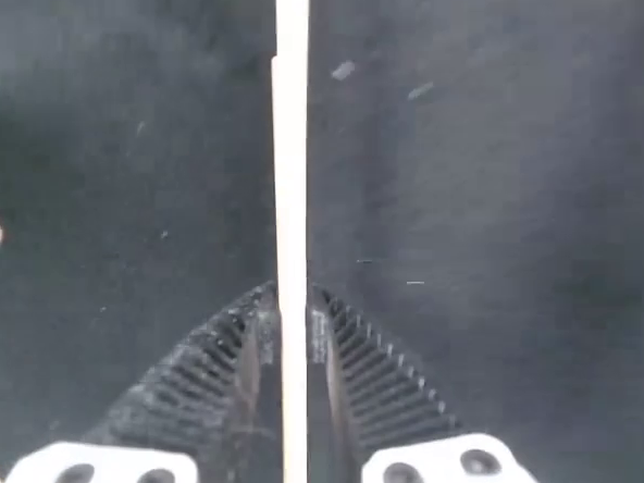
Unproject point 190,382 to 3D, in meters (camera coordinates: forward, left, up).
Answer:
(0.095, 0.025, -0.027)

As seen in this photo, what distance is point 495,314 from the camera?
162mm

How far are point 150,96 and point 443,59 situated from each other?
0.084 meters

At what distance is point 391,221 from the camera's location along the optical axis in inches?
6.01

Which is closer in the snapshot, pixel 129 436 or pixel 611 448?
pixel 129 436

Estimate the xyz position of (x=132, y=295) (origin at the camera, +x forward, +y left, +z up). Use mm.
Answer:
(155, 59, -17)

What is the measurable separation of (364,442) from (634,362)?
0.129m

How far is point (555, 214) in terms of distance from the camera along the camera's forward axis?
15.4cm

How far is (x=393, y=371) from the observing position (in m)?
0.100

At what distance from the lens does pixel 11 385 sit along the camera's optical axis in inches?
6.36

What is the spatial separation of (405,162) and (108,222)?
91 mm

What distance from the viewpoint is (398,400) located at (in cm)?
9.3

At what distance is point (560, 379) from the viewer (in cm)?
16.9

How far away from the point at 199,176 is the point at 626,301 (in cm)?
14.2

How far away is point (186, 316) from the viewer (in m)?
0.158

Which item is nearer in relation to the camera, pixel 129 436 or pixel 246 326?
pixel 129 436

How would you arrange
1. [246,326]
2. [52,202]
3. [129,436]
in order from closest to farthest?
1. [129,436]
2. [246,326]
3. [52,202]

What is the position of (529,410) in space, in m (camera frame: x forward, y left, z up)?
(0.172, -0.071, -0.058)

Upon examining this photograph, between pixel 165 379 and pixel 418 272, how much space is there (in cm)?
8.8

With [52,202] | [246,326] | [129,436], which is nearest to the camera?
[129,436]

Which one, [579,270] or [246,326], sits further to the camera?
[579,270]

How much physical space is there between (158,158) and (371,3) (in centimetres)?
7.4

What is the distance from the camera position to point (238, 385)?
9.8 cm
